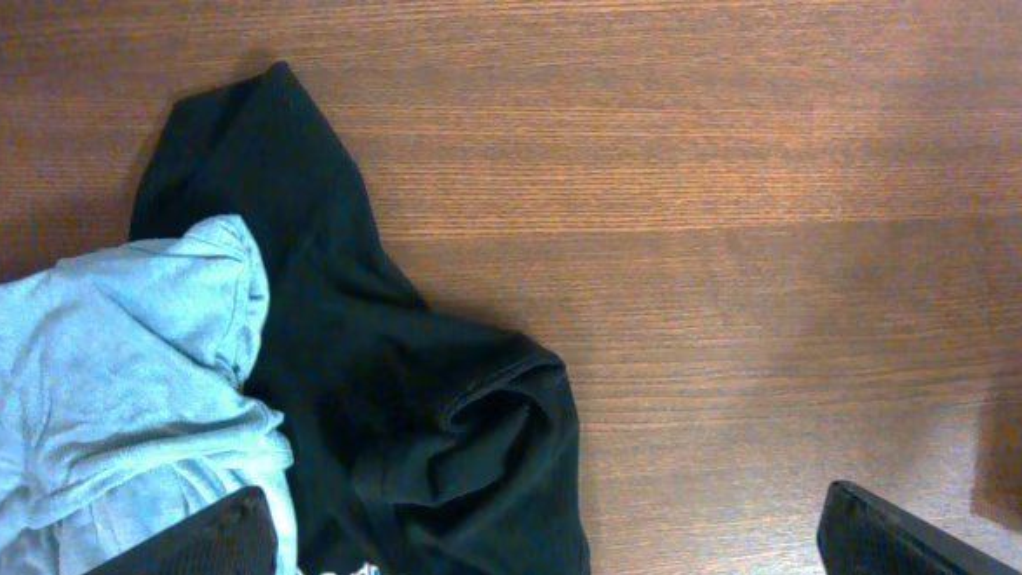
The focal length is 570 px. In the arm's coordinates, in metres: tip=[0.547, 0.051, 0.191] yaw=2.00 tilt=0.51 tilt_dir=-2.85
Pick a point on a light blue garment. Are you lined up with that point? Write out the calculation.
Light blue garment: pixel (134, 436)
Spot straight below the gripper: (521, 405)
Offset right in the picture ≈ -0.163 m
Offset up in the picture ≈ -0.012 m
Picture right, in the arm's axes = (cos(yaw), sin(yaw)) = (cos(2.00), sin(2.00)) = (-0.416, 0.909)
Picture up, in the arm's axes = (-sin(yaw), cos(yaw)) = (-0.909, -0.416)
Move = offset right * picture right + offset up * picture up = -0.163 * (-0.416, 0.909) + (-0.012) * (-0.909, -0.416) = (0.079, -0.143) m
New position = tip + move = (0.547, 0.051) + (0.079, -0.143) = (0.626, -0.092) m
Length of the move = sqrt(0.079^2 + (-0.143)^2) = 0.163 m
Lined up (within 0.02 m)? 0.163 >= 0.02, so no
